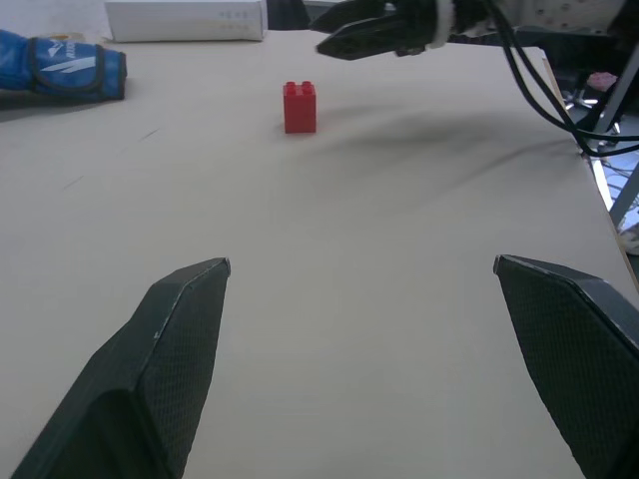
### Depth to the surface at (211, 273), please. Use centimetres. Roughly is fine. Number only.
9

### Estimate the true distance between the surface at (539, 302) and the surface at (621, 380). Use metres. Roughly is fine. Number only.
0.02

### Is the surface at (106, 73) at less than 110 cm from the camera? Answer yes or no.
Yes.

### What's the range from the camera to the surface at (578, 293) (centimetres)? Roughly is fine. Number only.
7

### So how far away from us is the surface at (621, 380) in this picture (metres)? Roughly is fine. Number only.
0.06

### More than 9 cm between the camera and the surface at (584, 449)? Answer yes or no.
No.

